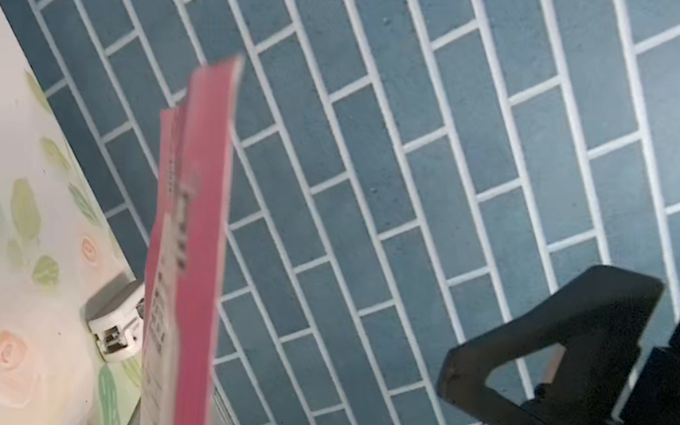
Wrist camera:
### Depth reading at pixel column 43, row 137?
roughly 39.6 cm

### Distance of pixel column 103, row 60 from the lens?
roughly 48.0 cm

### Roughly how far is pixel column 459, row 358 from pixel column 469, row 327 in the actual scene?
roughly 41.3 cm

### I want to know how far pixel column 15, row 226 is from the camera.
roughly 31.2 cm

### So how far is pixel column 418, row 105 from pixel column 15, row 226?
roughly 34.7 cm

### is pixel column 44, row 80 nearer to camera compared to pixel column 459, row 358
no

### From the camera's point of view, is pixel column 469, row 327 more than 36 cm away?
yes

### How far does the camera sit from pixel column 418, row 105?
roughly 51.7 cm

